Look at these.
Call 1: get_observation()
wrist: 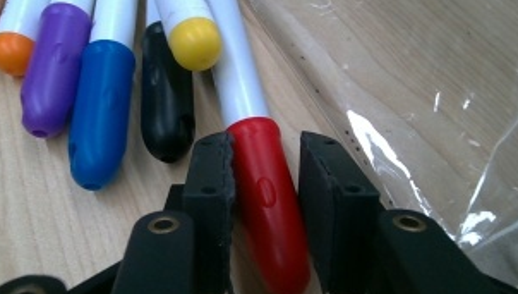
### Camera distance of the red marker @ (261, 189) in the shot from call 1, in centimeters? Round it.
approximately 8 cm

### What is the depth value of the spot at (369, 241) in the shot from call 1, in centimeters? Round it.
approximately 7 cm

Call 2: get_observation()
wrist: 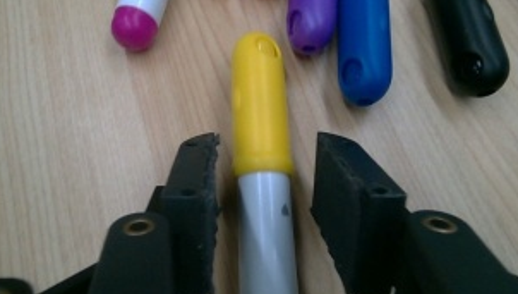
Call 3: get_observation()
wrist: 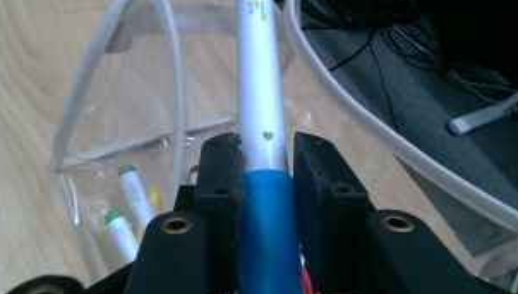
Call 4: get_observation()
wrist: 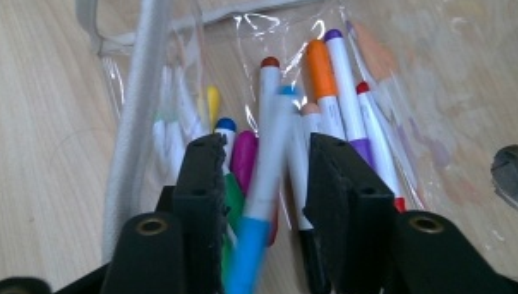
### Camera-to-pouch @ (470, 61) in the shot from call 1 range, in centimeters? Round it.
approximately 14 cm

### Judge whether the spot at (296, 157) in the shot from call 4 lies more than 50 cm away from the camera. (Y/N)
N

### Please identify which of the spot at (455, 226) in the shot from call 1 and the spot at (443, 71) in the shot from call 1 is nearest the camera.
the spot at (455, 226) in the shot from call 1

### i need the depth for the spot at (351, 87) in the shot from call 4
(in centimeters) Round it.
approximately 28 cm

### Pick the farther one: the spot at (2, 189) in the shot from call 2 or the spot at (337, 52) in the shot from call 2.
the spot at (337, 52) in the shot from call 2

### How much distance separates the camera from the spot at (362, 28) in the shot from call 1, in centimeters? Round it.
approximately 15 cm

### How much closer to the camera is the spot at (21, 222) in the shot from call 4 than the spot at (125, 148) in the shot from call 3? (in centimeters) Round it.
11 cm

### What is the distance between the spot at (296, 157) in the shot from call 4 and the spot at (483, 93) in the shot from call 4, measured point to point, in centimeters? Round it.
approximately 18 cm

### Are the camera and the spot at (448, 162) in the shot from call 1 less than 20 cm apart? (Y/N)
Y

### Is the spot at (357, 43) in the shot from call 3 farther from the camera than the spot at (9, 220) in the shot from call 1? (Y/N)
Y

